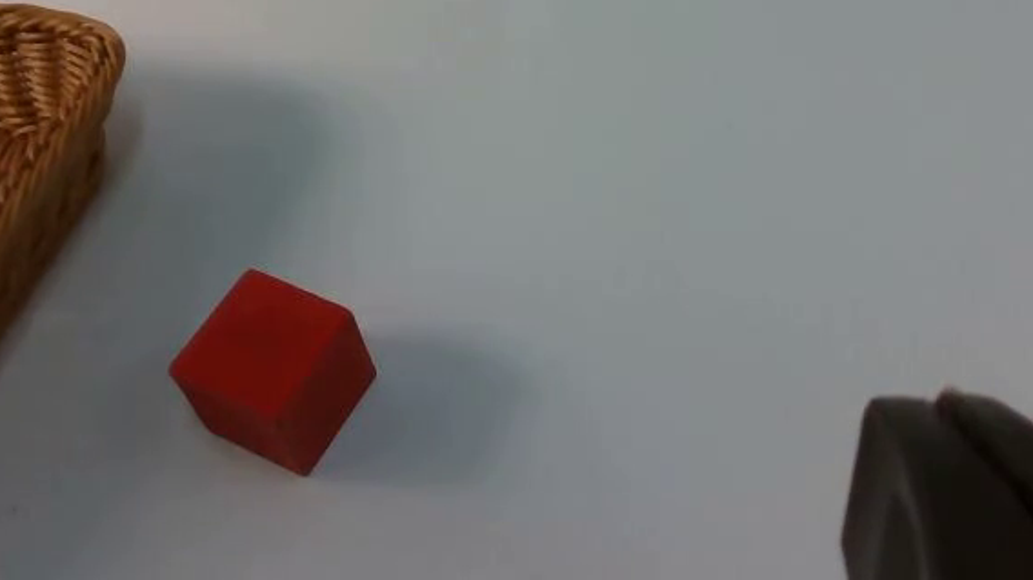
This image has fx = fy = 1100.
the cube observed depth:
15.5 inches
